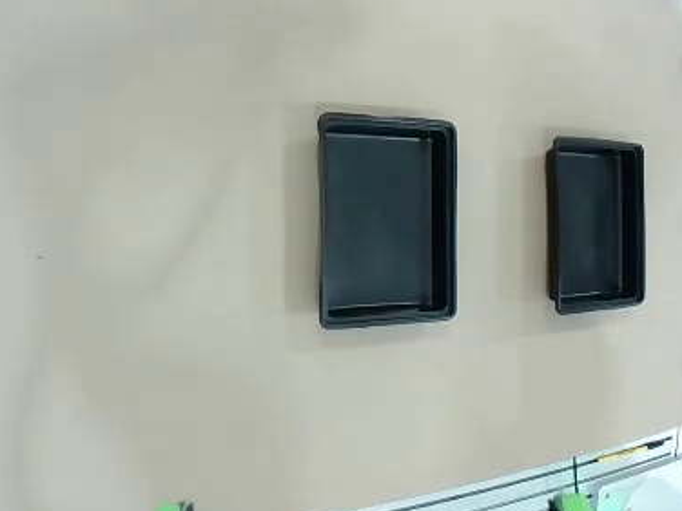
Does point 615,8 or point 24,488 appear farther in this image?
point 615,8

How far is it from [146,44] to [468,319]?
41.1 cm

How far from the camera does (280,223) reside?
58.3cm

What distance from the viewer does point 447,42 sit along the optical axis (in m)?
0.633

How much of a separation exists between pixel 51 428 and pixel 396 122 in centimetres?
41.1

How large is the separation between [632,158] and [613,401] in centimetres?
29.8

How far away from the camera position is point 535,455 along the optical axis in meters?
0.705

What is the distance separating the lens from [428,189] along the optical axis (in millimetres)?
633

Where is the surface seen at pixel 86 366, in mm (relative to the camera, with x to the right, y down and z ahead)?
(-220, 92, 528)

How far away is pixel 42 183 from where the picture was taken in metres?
0.507

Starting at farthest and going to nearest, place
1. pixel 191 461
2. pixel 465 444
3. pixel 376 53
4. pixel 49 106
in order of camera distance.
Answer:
pixel 465 444
pixel 376 53
pixel 191 461
pixel 49 106

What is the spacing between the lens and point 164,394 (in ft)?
1.818

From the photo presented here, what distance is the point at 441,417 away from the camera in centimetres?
65.7

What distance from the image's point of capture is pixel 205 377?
1.859 ft

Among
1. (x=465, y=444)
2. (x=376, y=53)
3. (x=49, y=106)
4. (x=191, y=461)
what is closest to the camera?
(x=49, y=106)

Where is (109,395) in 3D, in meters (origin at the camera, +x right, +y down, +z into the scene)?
(-0.203, 0.119, 0.536)

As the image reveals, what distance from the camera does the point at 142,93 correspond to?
532mm

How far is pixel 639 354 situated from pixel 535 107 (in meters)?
0.337

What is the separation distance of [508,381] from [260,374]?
27.6 cm

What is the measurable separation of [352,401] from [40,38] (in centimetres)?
43.9

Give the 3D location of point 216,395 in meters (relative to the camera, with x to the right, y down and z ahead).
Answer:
(-0.113, 0.125, 0.571)

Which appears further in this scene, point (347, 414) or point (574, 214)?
point (574, 214)

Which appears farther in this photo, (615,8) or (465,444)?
(615,8)
